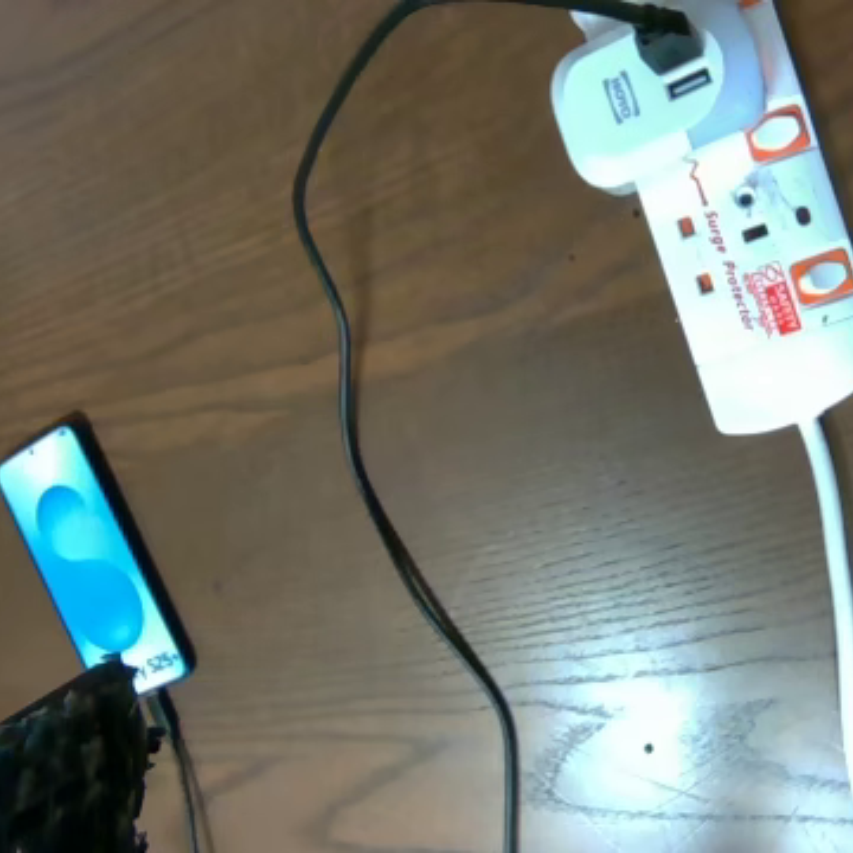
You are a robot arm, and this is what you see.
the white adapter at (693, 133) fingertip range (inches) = 8
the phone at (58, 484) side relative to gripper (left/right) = left
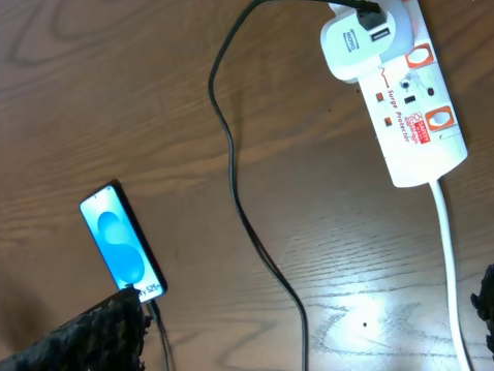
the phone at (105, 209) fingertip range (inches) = 17
